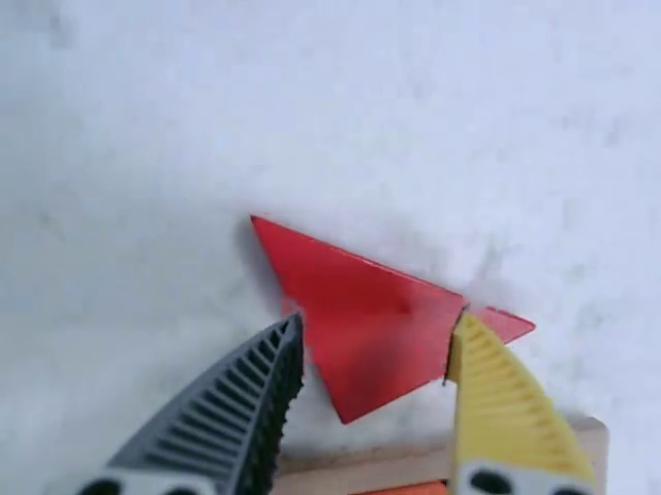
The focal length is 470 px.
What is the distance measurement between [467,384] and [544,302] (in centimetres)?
7.2

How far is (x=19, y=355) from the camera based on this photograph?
0.128 meters

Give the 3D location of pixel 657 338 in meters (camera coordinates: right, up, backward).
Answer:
(0.117, -0.032, -0.167)

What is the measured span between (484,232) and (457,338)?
1.86 inches

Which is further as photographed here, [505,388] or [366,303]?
[366,303]

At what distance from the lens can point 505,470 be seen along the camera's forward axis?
0.077m

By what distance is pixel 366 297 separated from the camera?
140 mm

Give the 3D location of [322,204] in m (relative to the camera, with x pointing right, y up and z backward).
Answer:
(-0.002, 0.013, -0.139)

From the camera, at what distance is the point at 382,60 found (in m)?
0.138

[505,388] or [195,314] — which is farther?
[195,314]

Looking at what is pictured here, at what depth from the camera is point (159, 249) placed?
13.2 centimetres

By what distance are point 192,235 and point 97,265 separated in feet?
0.087

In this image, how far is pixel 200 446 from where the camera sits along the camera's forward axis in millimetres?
83

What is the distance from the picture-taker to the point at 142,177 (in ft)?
0.423

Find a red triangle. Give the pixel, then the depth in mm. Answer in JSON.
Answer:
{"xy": [362, 330], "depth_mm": 141}

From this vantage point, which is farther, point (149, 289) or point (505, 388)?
point (149, 289)

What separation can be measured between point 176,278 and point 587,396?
0.144 m

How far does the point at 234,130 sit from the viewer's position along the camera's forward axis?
13.2cm
